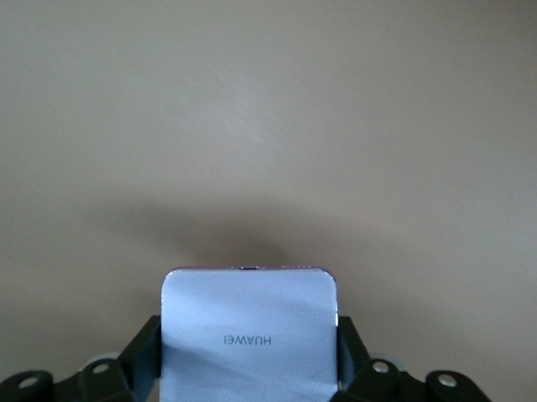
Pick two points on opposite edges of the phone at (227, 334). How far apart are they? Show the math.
True size ≈ 7.2 cm
Endpoints: (162, 334), (336, 334)
Apparent size = 336 − 162 = 174 px
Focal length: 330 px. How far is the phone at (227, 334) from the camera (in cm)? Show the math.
Distance from the camera = focal length × true size ÷ apparent size = 330 × 7.2 ÷ 174 = 13.7 cm
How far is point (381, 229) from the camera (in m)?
0.236
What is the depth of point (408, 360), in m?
0.249
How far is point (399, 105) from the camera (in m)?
0.227
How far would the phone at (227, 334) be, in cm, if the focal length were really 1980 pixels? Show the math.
Distance from the camera = focal length × true size ÷ apparent size = 1980 × 7.2 ÷ 174 = 81.9 cm
